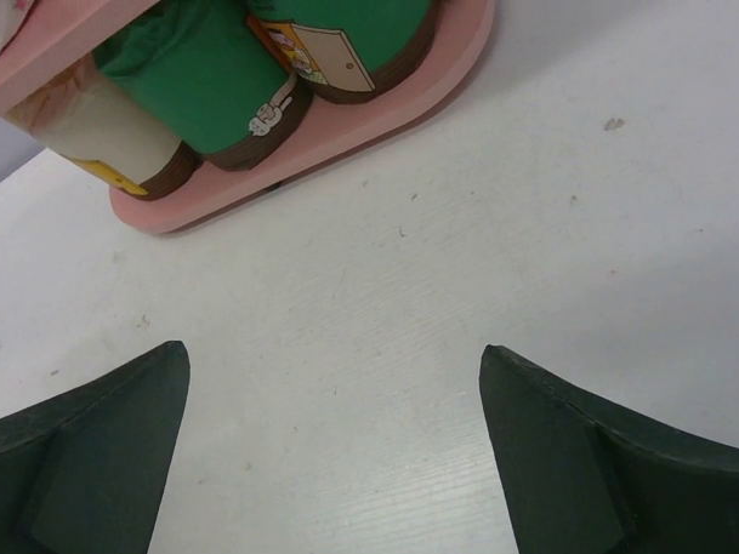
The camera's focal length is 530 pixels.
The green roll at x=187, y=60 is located 27.2 cm from the end effector's fingertips.
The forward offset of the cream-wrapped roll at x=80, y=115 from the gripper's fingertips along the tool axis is 26.2 cm.
